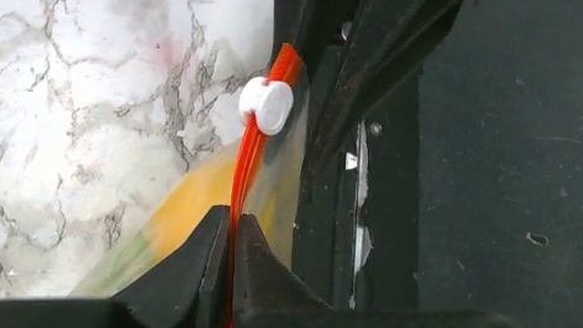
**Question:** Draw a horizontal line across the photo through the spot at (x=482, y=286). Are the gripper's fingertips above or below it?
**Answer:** above

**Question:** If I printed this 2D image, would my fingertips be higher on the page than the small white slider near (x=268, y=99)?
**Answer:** no

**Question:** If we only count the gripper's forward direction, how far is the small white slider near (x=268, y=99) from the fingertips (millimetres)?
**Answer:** 22

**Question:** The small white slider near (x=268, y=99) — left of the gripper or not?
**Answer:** no

